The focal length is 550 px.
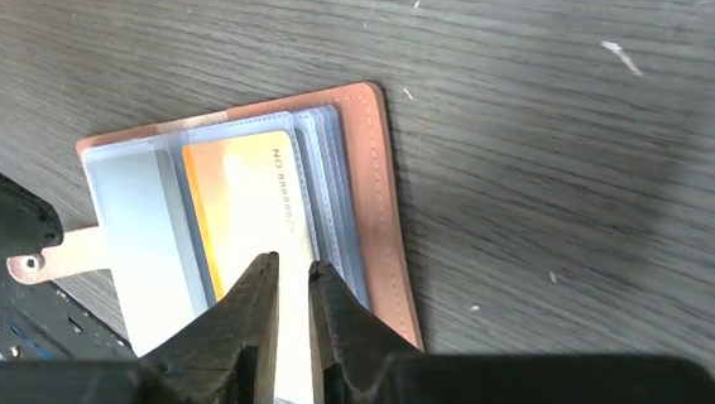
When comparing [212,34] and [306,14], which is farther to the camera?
[212,34]

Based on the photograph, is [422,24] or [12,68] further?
[12,68]

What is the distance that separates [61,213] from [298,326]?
174 mm

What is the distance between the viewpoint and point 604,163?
0.121m

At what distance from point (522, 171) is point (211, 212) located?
101mm

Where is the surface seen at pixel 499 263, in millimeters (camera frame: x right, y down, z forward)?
(35, 15, 141)

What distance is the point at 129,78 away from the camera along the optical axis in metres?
0.207

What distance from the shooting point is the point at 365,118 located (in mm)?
147

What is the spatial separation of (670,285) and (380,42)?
8.6 cm

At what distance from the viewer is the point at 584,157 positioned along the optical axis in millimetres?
123

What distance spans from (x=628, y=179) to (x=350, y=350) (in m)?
0.073

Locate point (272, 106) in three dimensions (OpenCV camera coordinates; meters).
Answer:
(-0.026, -0.029, 0.167)

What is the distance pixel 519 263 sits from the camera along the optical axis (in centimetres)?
13.7

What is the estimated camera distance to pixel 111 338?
27.7cm

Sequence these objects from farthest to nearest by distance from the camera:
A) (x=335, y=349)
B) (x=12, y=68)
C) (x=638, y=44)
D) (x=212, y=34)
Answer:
(x=12, y=68)
(x=212, y=34)
(x=638, y=44)
(x=335, y=349)

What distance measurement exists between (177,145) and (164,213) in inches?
1.13

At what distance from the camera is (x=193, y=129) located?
0.176 meters

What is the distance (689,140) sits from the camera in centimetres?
11.1

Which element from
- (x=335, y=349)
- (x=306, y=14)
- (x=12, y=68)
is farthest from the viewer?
(x=12, y=68)

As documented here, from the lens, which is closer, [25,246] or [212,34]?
[25,246]

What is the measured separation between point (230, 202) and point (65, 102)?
125 millimetres

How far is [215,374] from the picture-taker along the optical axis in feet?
0.222

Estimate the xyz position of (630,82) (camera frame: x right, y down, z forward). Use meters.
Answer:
(0.054, -0.024, 0.114)
